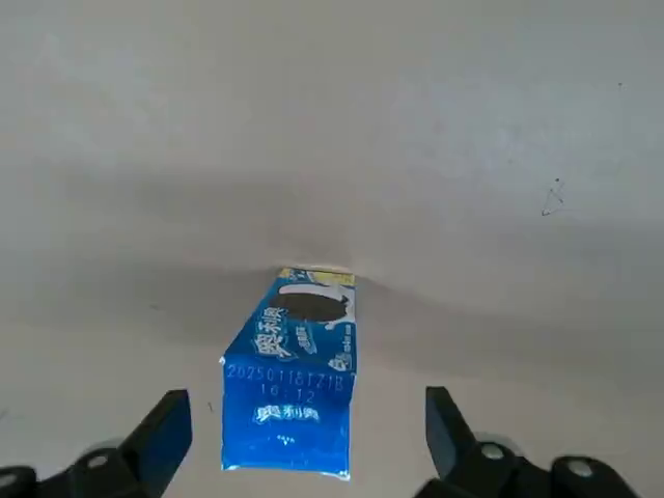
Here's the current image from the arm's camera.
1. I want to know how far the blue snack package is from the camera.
About 17.7 cm
